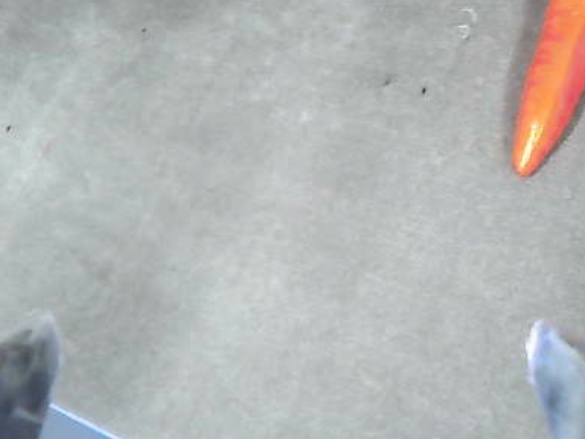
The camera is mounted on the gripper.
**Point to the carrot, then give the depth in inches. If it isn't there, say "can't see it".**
column 576, row 43, 14.4 in

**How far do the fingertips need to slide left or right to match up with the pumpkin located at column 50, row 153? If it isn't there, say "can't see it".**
can't see it

